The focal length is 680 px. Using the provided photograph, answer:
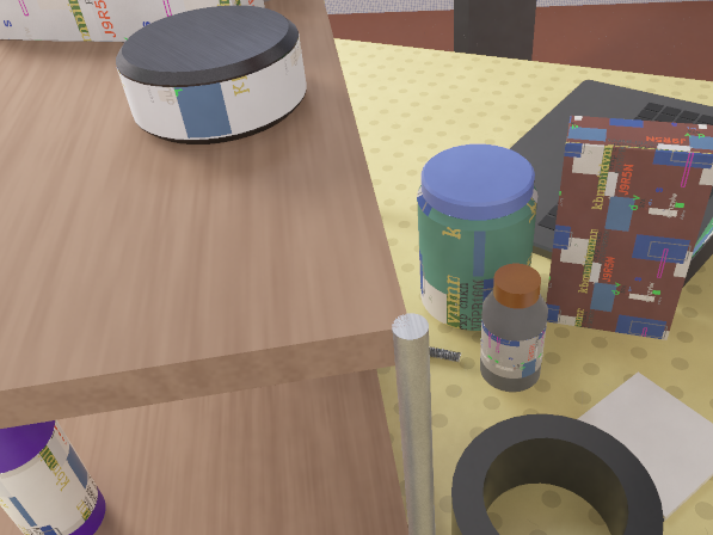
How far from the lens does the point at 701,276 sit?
0.55m

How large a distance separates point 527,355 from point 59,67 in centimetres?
34.2

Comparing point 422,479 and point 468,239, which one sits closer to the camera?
point 422,479

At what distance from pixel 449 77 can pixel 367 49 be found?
151mm

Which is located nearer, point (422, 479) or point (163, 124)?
point (422, 479)

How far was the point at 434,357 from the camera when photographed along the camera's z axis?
0.51 meters

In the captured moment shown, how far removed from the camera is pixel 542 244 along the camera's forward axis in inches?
22.97

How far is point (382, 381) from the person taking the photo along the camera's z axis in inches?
19.68

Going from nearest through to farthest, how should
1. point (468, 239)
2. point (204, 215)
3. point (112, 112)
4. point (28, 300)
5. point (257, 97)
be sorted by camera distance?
point (28, 300) → point (204, 215) → point (257, 97) → point (112, 112) → point (468, 239)

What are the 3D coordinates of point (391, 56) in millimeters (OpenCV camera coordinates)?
(48, -291, 934)

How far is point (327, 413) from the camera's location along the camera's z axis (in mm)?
461

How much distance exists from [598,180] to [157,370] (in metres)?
0.33

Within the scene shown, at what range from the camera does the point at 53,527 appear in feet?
1.26

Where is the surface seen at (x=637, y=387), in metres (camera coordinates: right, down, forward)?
(0.194, 0.083, 0.468)

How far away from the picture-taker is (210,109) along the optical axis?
0.29 m

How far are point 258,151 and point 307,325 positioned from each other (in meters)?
0.11

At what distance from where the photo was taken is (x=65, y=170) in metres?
0.30
